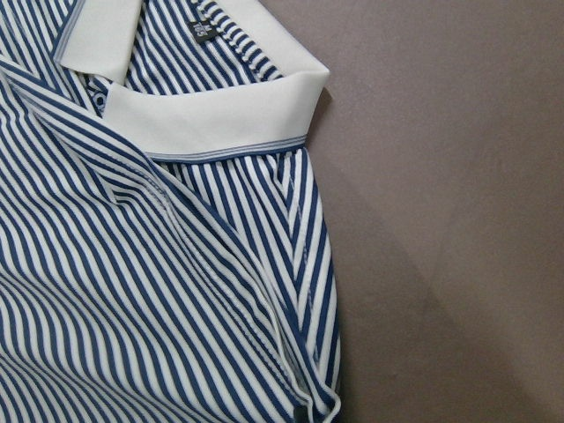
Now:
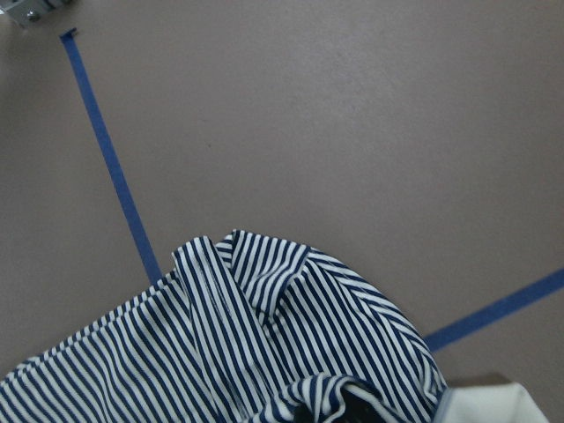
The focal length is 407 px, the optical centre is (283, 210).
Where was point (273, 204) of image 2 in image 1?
out of view
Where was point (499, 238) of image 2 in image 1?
out of view
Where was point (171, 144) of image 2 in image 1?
out of view
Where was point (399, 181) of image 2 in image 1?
out of view
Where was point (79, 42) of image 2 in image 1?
out of view
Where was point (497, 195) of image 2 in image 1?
out of view
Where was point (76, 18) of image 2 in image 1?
out of view
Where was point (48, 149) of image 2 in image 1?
out of view
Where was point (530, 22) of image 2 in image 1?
out of view
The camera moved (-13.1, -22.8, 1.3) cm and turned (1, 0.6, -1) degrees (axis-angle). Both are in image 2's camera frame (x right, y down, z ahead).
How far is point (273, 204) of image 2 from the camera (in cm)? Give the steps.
Match in image 1: out of view, so can't triangulate
Estimated depth ≈ 28.0 cm
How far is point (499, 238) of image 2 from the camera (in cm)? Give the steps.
Match in image 1: out of view, so can't triangulate
Estimated depth ≈ 25.0 cm
